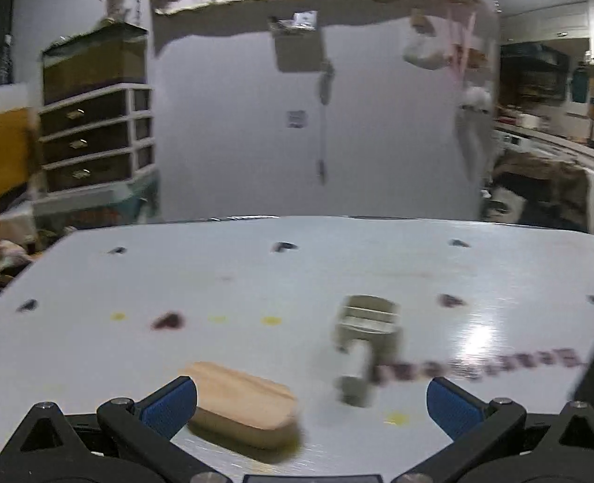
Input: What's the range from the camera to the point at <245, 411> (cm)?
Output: 19
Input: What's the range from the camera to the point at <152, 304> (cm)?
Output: 34
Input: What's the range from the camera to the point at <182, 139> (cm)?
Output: 108
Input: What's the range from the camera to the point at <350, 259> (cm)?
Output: 43
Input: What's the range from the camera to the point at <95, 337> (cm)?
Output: 29
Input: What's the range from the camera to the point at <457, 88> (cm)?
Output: 98
